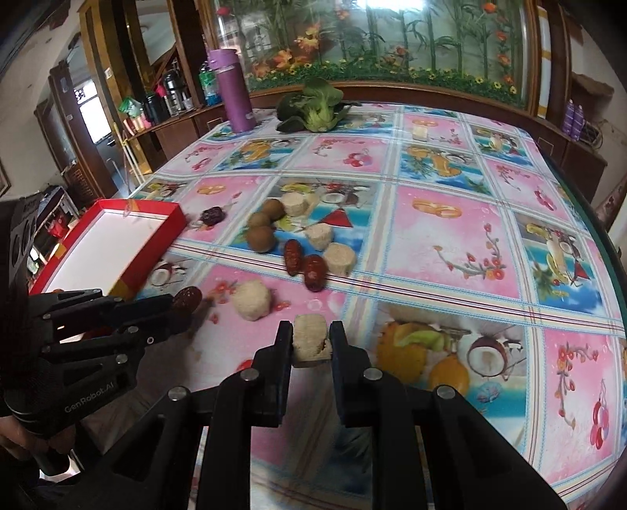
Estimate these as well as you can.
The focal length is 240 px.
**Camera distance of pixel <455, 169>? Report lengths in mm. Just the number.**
267

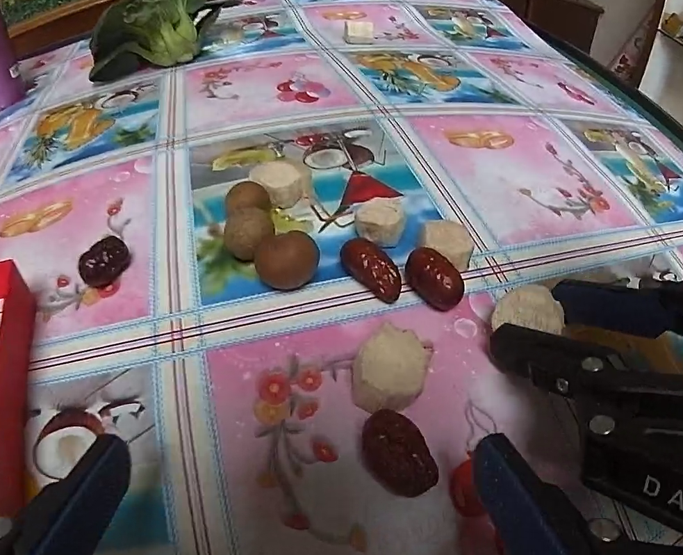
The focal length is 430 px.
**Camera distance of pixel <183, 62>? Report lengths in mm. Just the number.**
354

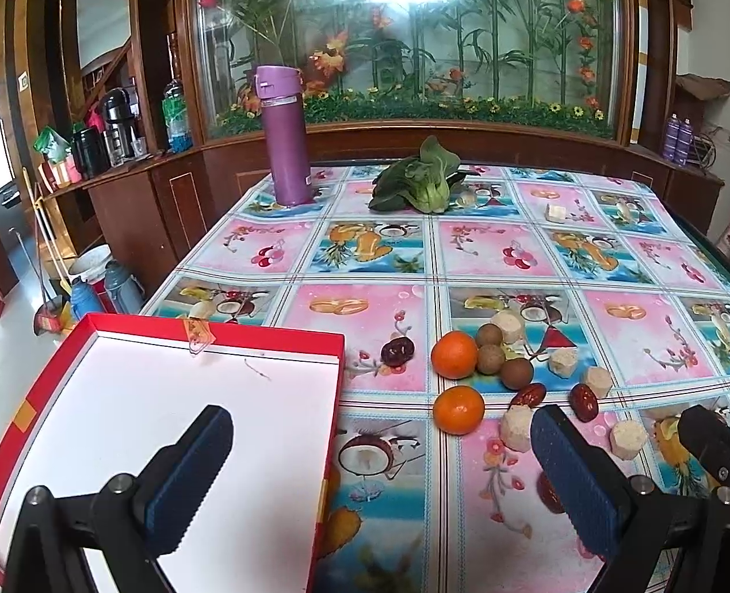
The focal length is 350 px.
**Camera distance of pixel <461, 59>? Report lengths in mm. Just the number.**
1099

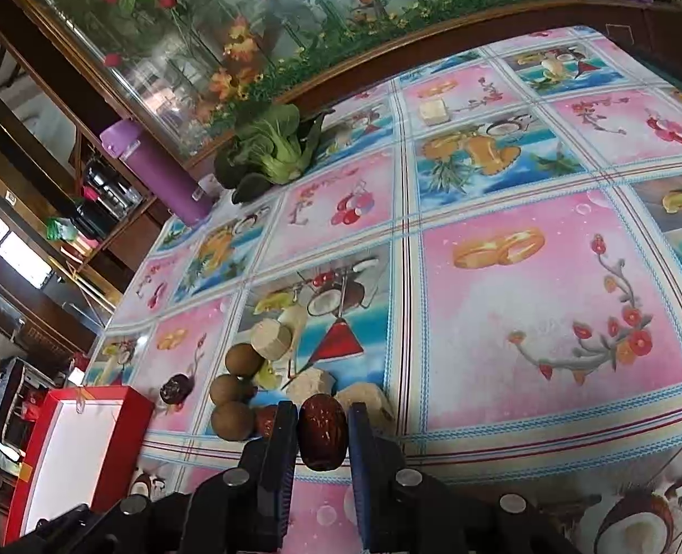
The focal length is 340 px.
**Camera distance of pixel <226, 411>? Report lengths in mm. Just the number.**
167

